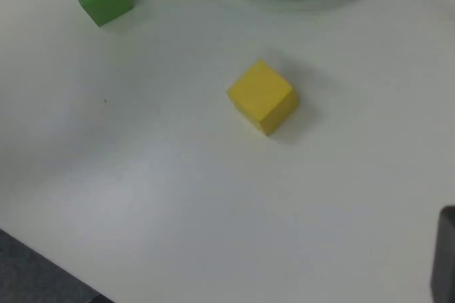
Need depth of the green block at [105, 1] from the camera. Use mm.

I'd estimate 493 millimetres.

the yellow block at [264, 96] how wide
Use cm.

I'd put it at 4.5 centimetres.

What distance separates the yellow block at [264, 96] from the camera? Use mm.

I'd say 429 millimetres.

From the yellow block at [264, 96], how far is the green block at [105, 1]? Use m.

They're about 0.161 metres apart.

